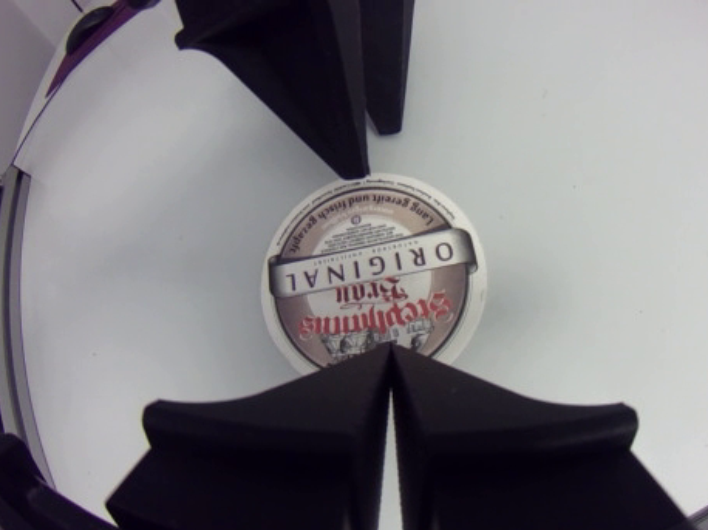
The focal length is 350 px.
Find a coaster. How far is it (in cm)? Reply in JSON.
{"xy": [374, 278], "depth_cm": 14.7}
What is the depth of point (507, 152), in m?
0.161
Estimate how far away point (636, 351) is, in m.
0.125
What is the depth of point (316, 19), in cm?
7.9
